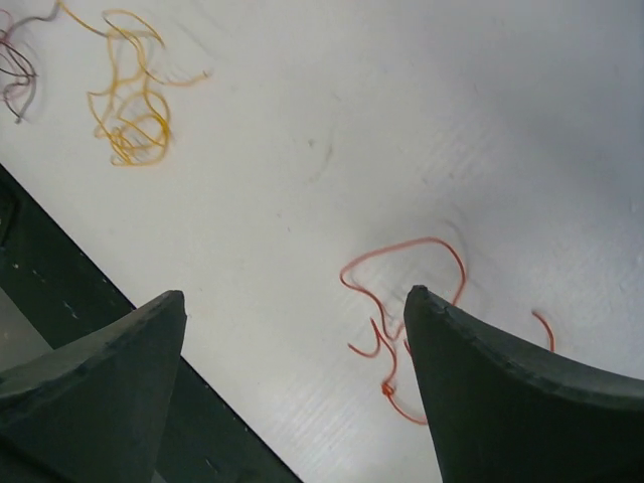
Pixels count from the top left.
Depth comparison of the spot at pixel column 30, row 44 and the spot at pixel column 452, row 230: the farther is the spot at pixel column 30, row 44.
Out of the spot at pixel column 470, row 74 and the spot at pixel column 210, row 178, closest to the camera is the spot at pixel column 470, row 74.
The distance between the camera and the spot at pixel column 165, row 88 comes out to 360 millimeters.
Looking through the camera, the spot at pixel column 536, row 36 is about 257 millimeters away.
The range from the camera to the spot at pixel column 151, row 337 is 112 millimeters.
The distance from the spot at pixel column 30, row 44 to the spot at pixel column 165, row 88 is 177 millimeters.
